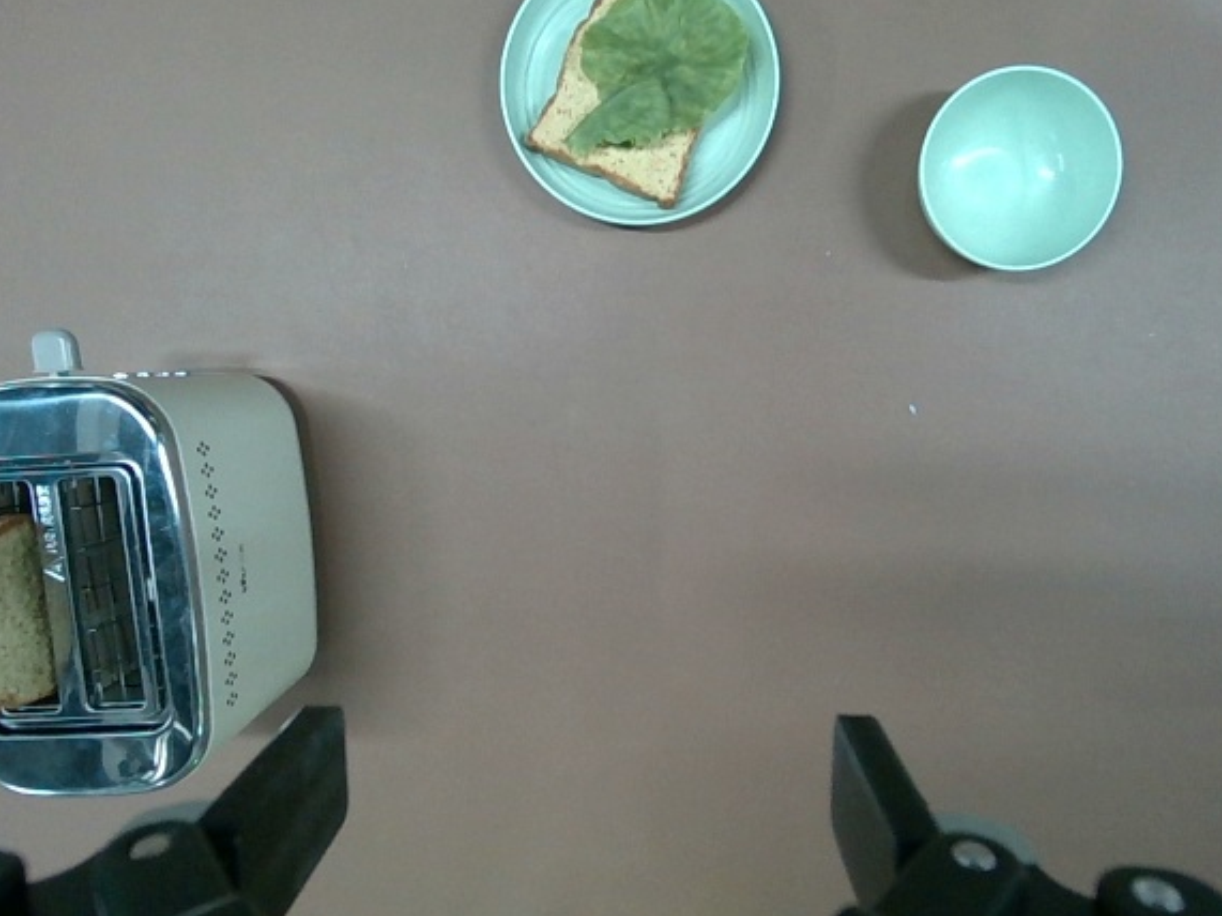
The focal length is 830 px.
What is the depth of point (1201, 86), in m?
0.60
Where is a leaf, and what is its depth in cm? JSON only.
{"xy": [640, 82], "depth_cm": 58.1}
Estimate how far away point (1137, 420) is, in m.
0.62
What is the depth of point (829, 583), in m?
0.64
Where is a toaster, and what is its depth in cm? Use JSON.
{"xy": [133, 576], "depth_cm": 48.3}
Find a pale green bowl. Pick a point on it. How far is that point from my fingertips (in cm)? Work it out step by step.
Where the fingertips would meet: pixel (590, 759), depth ≈ 16.4 cm
Pale green bowl: pixel (1019, 165), depth ≈ 59.4 cm
Forward = object depth - fingertip depth = 59.4 - 16.4 = 43.0 cm
Right of the fingertips ≈ 28.2 cm
Down from the fingertips ≈ -26.4 cm
Total distance = √(forward² + right² + down²) = √(43.0² + 28.2² + (-26.4)²) = 57.8 cm
